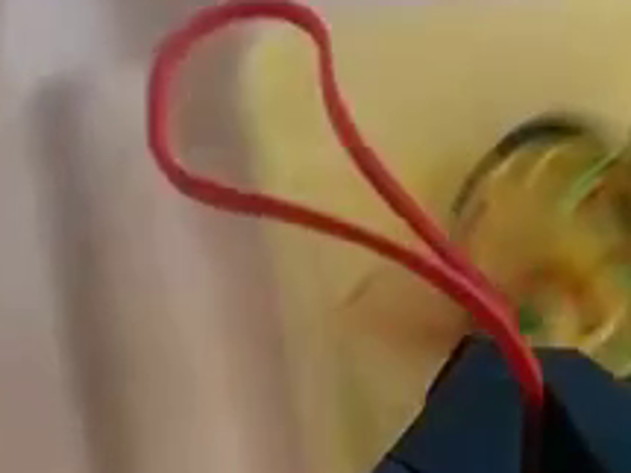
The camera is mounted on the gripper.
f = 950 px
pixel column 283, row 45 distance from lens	0.347 m
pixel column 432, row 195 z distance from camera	0.318 m
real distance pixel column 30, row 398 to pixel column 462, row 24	0.197 m
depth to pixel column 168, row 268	0.308 m
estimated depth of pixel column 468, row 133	0.330 m
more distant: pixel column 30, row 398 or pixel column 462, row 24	Pixel column 462, row 24
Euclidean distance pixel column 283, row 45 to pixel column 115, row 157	0.072 m
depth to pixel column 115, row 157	0.325 m
